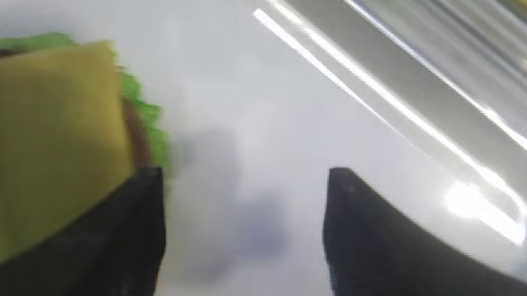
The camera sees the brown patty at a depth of 6.2 inches.
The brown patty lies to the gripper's left.
